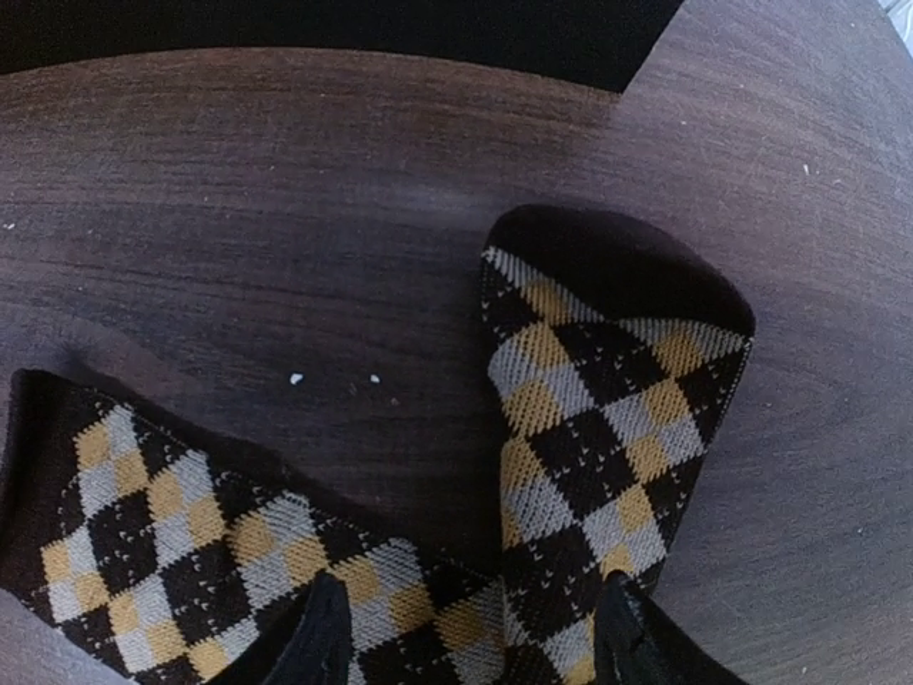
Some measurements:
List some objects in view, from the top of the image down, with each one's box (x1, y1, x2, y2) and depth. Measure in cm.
- argyle sock: [482, 207, 753, 685], 12.8 cm
- argyle sock: [0, 372, 502, 685], 10.3 cm

